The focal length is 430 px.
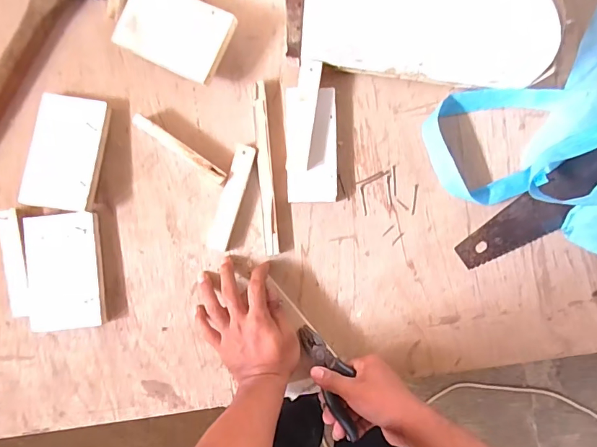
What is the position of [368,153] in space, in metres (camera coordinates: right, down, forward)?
(0.095, -0.095, 0.577)

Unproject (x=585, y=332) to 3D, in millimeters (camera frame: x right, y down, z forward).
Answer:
(384, 146, 567)

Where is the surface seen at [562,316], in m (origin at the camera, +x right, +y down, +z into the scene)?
(0.353, 0.124, 0.567)

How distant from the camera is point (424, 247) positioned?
575 mm

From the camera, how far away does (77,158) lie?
0.54 metres

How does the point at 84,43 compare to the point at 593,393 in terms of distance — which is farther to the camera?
the point at 593,393

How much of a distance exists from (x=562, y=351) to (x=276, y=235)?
0.42 meters

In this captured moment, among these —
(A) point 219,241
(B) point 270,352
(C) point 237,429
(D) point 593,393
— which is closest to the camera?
(C) point 237,429

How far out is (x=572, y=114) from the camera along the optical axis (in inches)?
20.62

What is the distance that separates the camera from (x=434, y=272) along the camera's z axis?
0.57 metres

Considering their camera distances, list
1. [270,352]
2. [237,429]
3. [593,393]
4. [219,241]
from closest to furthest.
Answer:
[237,429], [270,352], [219,241], [593,393]

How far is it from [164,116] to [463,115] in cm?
40.3

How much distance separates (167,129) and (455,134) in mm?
391

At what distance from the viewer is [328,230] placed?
22.68 inches

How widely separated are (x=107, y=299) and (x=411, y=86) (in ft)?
1.64

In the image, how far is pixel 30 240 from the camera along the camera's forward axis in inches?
21.46

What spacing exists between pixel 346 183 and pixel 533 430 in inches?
45.54

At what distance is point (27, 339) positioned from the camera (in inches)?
22.17

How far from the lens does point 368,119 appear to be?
57.6cm

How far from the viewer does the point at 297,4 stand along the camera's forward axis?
0.42 m

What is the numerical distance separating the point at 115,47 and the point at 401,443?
0.61 meters

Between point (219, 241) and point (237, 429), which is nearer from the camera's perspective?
point (237, 429)

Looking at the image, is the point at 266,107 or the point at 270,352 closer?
the point at 270,352
